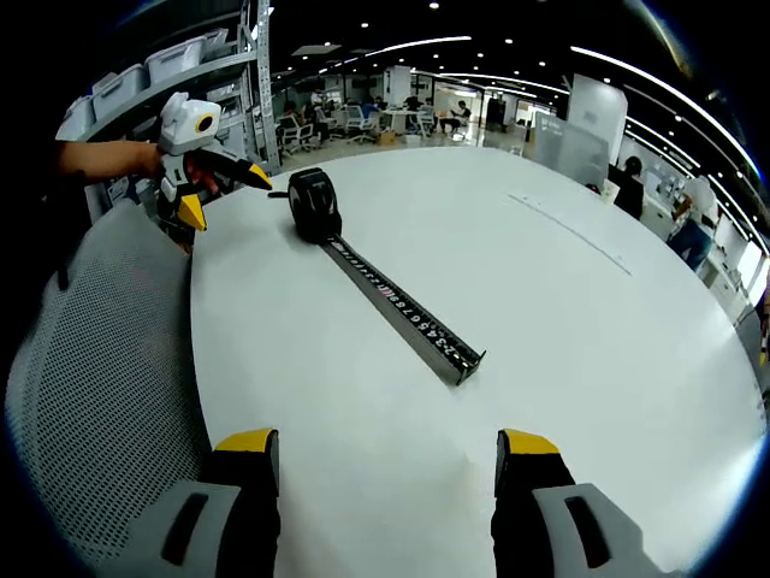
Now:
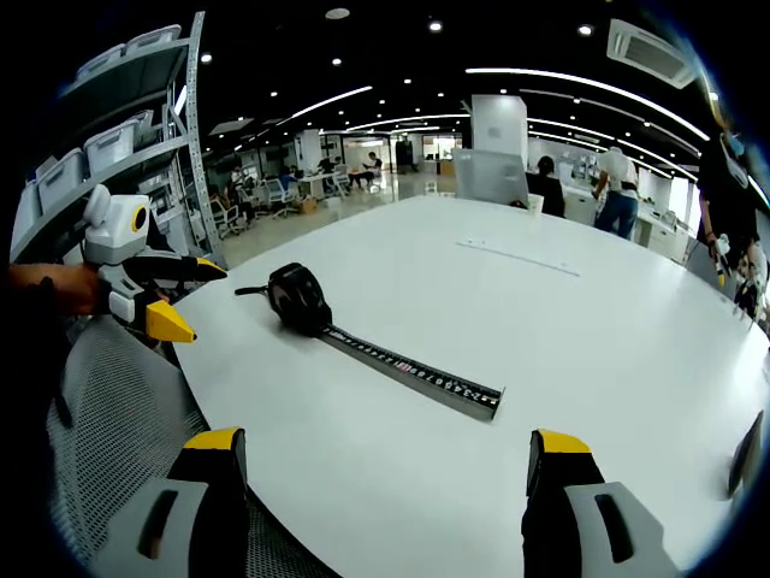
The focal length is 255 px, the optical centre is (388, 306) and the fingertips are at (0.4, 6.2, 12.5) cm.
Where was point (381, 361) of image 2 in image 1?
[368, 281]
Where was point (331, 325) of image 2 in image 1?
[338, 236]
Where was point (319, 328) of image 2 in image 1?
[325, 236]
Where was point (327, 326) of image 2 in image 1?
[333, 236]
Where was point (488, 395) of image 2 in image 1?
[463, 354]
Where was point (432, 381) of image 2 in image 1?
[408, 315]
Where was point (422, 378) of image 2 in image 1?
[400, 310]
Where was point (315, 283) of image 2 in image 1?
[329, 188]
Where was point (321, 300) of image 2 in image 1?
[333, 208]
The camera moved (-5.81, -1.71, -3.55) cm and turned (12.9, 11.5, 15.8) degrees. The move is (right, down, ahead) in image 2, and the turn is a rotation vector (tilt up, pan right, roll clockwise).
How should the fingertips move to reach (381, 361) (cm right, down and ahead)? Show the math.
In image 1: (368, 281)
Lens distortion: small
With the camera's turn undone = (368, 281) rotated by (-12.9, -11.5, -15.8) degrees = (317, 352)
Shift in x = 317 − 381 = -64 px
Pixels from centre = 317 − 388 = -71 px
Depth = (focal length × move right − pixels from centre × move ahead) ÷ shift = (255 × (-5.81) − (-71) × (-3.55)) ÷ (-64) = (-1481.55 − 252.05) ÷ (-64) = -1733.6 ÷ (-64) = 27.1 cm
Right of the camera ≈ -0.7 cm
Down from the camera ≈ 6.0 cm
From the fingertips = (right, down, depth) − fingertips = (-0.7, 6.0, 27.1) − (0.4, 6.2, 12.5) = (-1.1, -0.2, 14.6) cm
Would closing now pinch that exact spot? no
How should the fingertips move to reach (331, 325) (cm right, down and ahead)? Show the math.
In image 1: (338, 236)
Lens distortion: small
With the camera's turn undone = (338, 236) rotated by (-12.9, -11.5, -15.8) degrees = (274, 316)
Shift in x = 274 − 331 = -57 px
Pixels from centre = 274 − 388 = -114 px
Depth = (focal length × move right − pixels from centre × move ahead) ÷ shift = (255 × (-5.81) − (-114) × (-3.55)) ÷ (-57) = (-1481.55 − 404.7) ÷ (-57) = -1886.25 ÷ (-57) = 33.1 cm
Right of the camera ≈ -7.6 cm
Down from the camera ≈ 2.5 cm
From the fingertips = (right, down, depth) − fingertips = (-7.6, 2.5, 33.1) − (0.4, 6.2, 12.5) = (-8.0, -3.7, 20.6) cm
Would closing now pinch that exact spot? no
